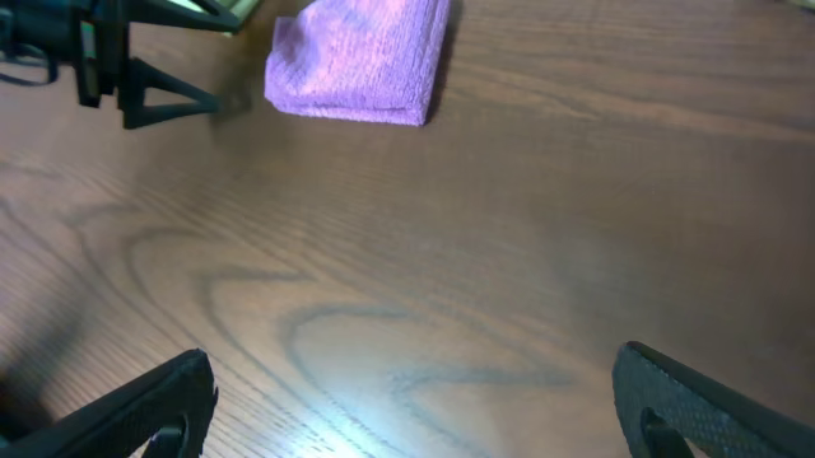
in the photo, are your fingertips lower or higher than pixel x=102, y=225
Lower.
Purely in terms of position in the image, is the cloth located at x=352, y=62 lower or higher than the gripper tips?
Higher.
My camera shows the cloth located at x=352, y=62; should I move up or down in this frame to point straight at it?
Up.
